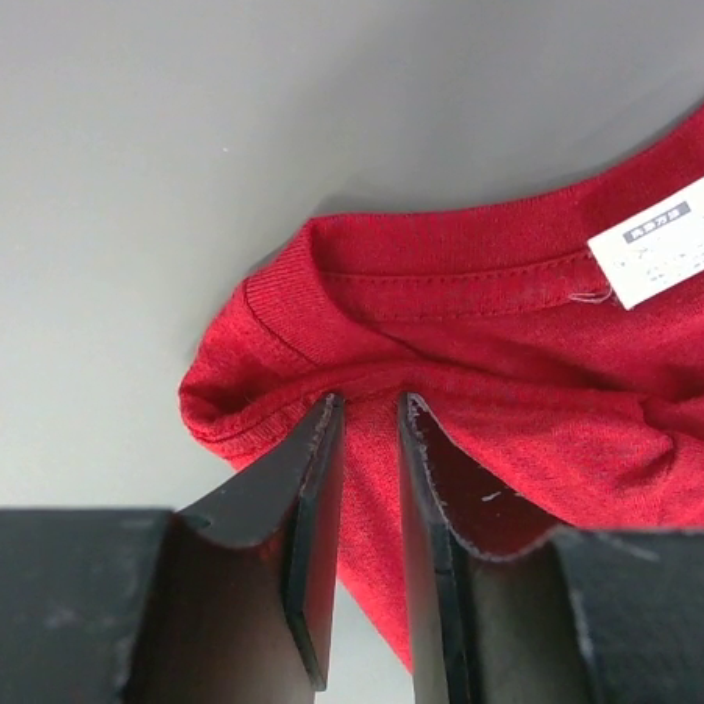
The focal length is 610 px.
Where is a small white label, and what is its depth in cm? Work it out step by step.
Position in the image: (690, 231)
Opposite edges: (652, 207), (690, 277)
Apparent size = sqrt((690 - 652)^2 + (277 - 207)^2) = 80 px
True size ≈ 1.7 cm
Depth = focal length * true size / apparent size = 610 * 1.7 / 80 = 13.0 cm
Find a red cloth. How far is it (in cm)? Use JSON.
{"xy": [696, 406], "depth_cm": 13.9}
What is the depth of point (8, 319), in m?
0.163
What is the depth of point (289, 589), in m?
0.061
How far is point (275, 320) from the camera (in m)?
0.144
